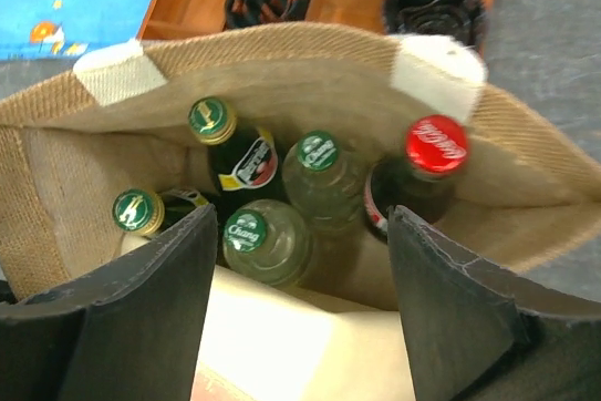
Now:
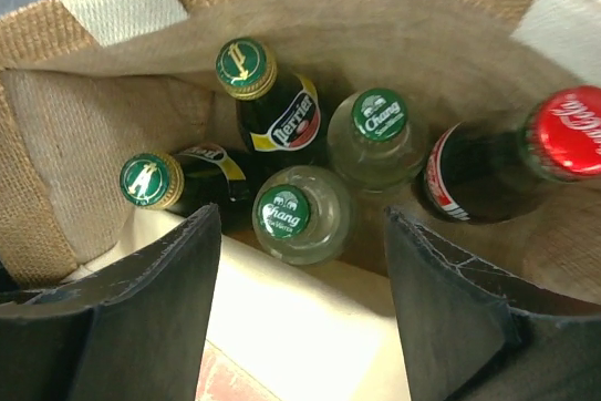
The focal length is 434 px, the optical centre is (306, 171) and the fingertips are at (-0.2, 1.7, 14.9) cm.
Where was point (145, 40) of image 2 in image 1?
[134, 101]
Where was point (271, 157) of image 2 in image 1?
[237, 195]
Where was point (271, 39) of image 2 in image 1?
[231, 97]
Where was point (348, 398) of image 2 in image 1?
[306, 387]
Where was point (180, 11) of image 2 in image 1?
[161, 78]
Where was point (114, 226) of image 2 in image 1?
[105, 255]
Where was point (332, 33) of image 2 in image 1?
[278, 91]
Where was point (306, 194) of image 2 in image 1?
[263, 216]
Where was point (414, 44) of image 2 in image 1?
[340, 96]
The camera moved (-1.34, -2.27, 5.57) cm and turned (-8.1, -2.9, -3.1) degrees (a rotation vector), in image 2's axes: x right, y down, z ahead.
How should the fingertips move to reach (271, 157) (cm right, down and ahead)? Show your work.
Match in image 1: (237, 195)
Lens distortion: small
Without the rotation = (237, 195) rotated by (8.1, 2.9, 3.1) degrees = (260, 130)
Disparity in y = 130 - 157 = -27 px
Pixels from centre = 130 - 171 = -41 px
Depth = (focal length · move down - pixels from centre · move ahead) / disparity = (434 · (-2.27) - (-41) · 5.57) / (-27) = (-985.18 - (-228.37)) / (-27) = -756.81 / (-27) = 28.0 cm
Right of the camera = (x - centre x) · depth / focal length = (271 - 306) · 28.0 / 434 = -2.3 cm
Down from the camera = (y - centre y) · depth / focal length = (157 - 171) · 28.0 / 434 = -0.9 cm
From the fingertips = (right, down, depth) - fingertips = (-2.3, -0.9, 28.0) - (-0.2, 1.7, 14.9) = (-2.1, -2.6, 13.1) cm
Between the fingers? no
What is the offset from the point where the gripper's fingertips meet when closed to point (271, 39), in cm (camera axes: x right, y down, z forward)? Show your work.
Match in image 1: (231, 97)
Lens distortion: small
Without the rotation = (231, 97) rotated by (8.1, 2.9, 3.1) degrees = (257, 29)
Disparity in x = 257 - 271 = -14 px
Pixels from centre = 257 - 306 = -49 px
Depth = (focal length · move right - pixels from centre · move ahead) / disparity = (434 · (-1.34) - (-49) · 5.57) / (-14) = (-581.56 - (-272.93)) / (-14) = -308.63 / (-14) = 22.0 cm
Right of the camera = (x - centre x) · depth / focal length = (271 - 306) · 22.0 / 434 = -1.8 cm
Down from the camera = (y - centre y) · depth / focal length = (39 - 171) · 22.0 / 434 = -6.7 cm
From the fingertips = (right, down, depth) - fingertips = (-1.8, -6.7, 22.0) - (-0.2, 1.7, 14.9) = (-1.6, -8.4, 7.1) cm
Between the fingers? no
